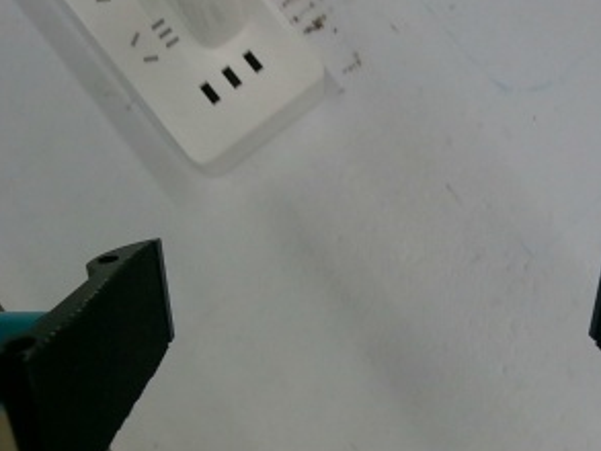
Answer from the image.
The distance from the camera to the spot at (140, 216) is 25.8 centimetres.
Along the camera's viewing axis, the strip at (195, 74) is 23.5 centimetres out.
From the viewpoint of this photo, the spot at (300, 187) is 25.8 centimetres away.
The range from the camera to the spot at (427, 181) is 25.7 centimetres.
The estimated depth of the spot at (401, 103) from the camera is 26.2 centimetres.
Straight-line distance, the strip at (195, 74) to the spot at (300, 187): 8.1 centimetres.
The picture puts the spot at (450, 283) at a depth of 25.0 centimetres.
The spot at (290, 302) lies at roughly 25.1 centimetres from the camera.
